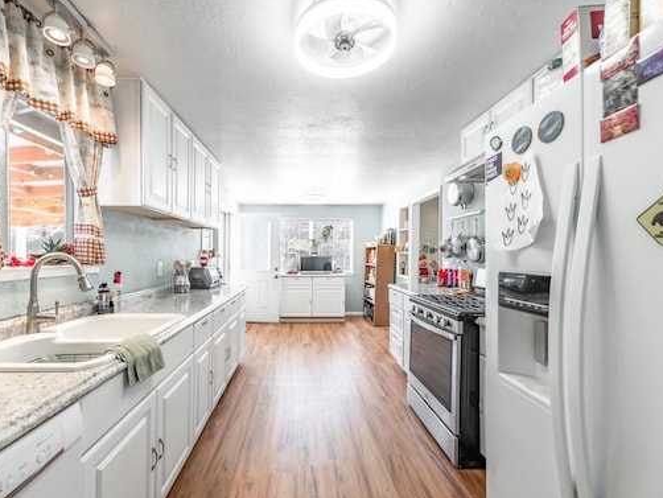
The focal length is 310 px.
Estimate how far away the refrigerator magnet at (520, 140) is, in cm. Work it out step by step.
Endpoints: (528, 126), (515, 154)
Physical span ≈ 9.7 cm
Span in pixels = √((528 - 515)² + (154 - 126)²) = 31 px
Depth = focal length · physical span / span in pixels = 310 · 9.7 / 31 = 97.0 cm
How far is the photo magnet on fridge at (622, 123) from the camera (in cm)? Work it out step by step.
Endpoints: (599, 132), (640, 115)
Physical span ≈ 9.6 cm
Span in pixels = √((640 - 599)² + (132 - 115)²) = 44 px
Depth = focal length · physical span / span in pixels = 310 · 9.6 / 44 = 67.6 cm
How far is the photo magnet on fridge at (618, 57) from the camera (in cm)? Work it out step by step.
Endpoints: (637, 35), (601, 81)
Physical span ≈ 12.9 cm
Span in pixels = √((637 - 601)² + (81 - 35)²) = 58 px
Depth = focal length · physical span / span in pixels = 310 · 12.9 / 58 = 68.9 cm
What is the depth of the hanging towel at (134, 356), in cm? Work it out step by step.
Endpoints: (118, 359), (155, 338)
Physical span ≈ 15.9 cm
Span in pixels = √((155 - 118)² + (359 - 338)²) = 43 px
Depth = focal length · physical span / span in pixels = 310 · 15.9 / 43 = 114.6 cm
